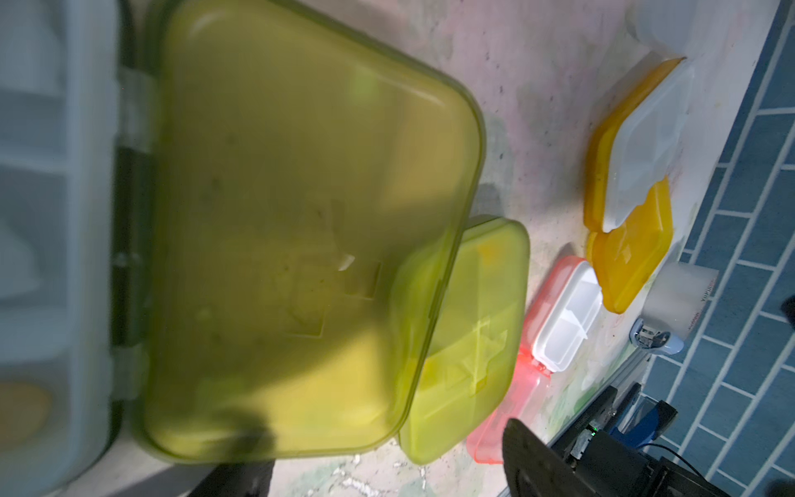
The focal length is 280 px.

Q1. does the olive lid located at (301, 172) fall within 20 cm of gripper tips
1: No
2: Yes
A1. 2

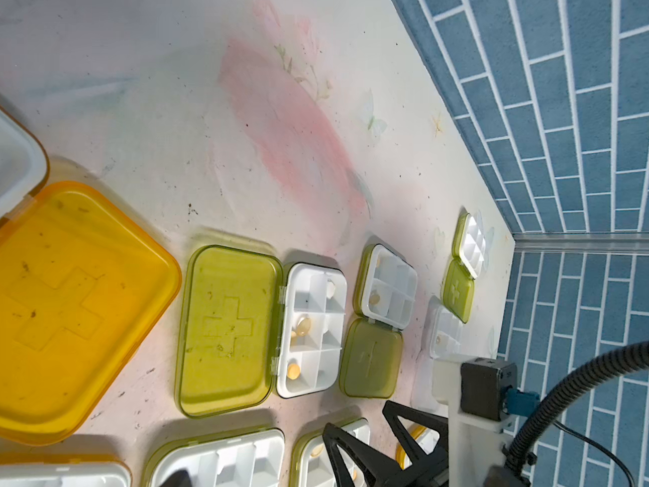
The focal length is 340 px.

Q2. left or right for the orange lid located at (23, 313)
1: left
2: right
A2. 1

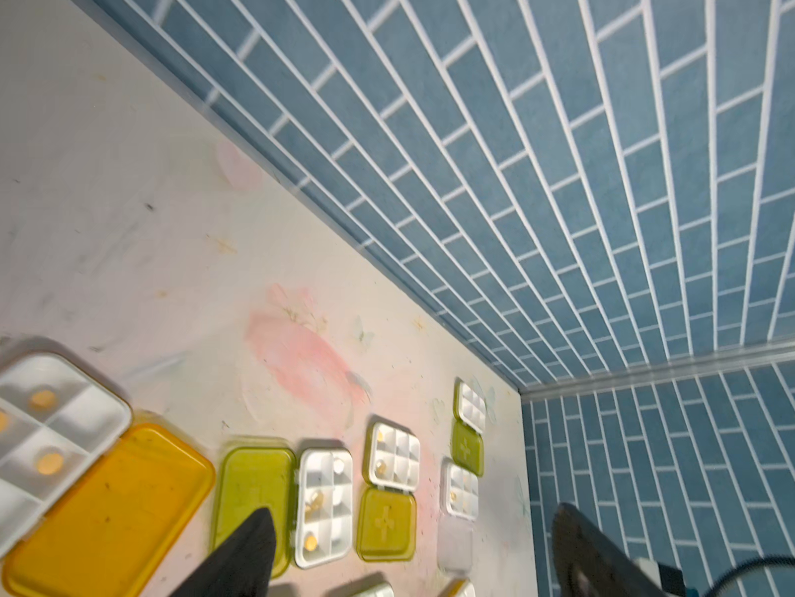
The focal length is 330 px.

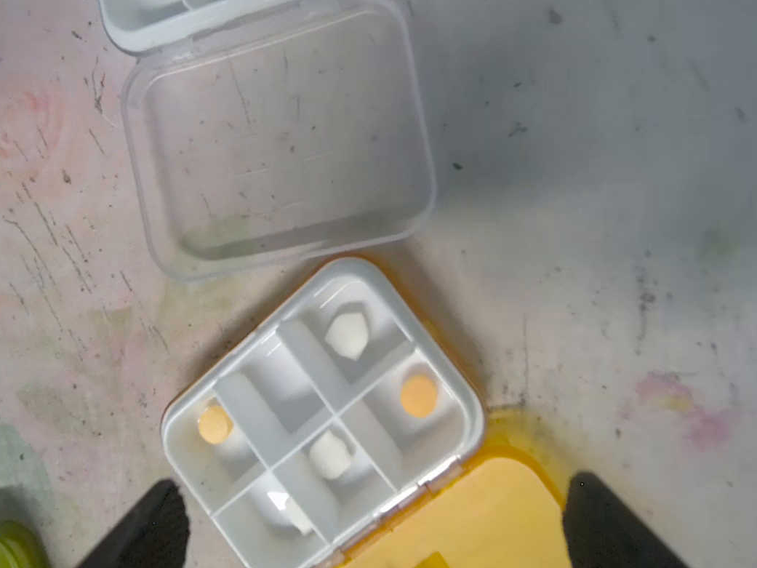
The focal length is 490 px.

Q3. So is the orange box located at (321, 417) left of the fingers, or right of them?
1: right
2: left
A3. 2

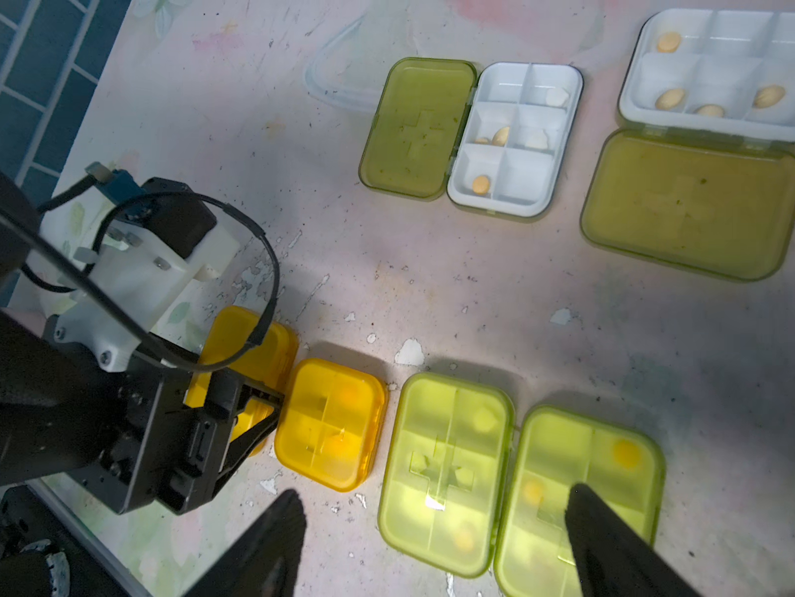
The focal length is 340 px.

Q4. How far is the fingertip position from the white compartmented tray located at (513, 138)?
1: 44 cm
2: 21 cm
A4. 2

